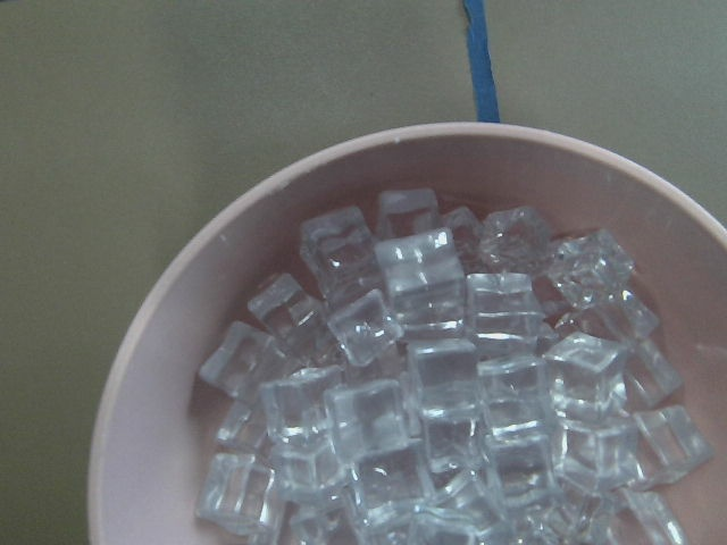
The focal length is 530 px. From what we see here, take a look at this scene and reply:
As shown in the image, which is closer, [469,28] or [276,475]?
[276,475]

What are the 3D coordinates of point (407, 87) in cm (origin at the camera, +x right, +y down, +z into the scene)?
(1.9, -8.3, 23.7)

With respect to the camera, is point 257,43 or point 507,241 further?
point 257,43

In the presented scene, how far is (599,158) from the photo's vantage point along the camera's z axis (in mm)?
140

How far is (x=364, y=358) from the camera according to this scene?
176 millimetres

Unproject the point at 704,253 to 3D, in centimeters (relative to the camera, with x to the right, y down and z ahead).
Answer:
(9.6, -0.5, 14.9)

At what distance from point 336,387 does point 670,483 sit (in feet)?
0.402

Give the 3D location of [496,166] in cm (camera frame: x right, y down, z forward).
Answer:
(4.0, -3.1, 15.7)

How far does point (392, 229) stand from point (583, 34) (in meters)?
0.142

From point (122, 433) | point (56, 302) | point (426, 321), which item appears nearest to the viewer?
point (122, 433)

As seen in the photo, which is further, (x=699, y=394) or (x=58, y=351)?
(x=58, y=351)

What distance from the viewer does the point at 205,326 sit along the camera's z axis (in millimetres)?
172

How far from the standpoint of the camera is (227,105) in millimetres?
236

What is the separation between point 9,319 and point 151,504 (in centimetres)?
12.9

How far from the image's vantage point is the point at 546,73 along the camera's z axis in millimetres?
239

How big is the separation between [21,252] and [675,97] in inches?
12.01

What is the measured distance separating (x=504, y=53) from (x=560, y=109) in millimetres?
36

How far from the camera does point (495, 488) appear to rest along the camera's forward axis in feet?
0.573

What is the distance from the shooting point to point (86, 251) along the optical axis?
0.235m

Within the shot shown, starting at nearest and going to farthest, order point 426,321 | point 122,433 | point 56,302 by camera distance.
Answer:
point 122,433, point 426,321, point 56,302

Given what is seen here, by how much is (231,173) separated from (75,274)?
0.083m

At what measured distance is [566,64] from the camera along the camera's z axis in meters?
0.239

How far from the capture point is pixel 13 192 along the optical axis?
0.766 feet
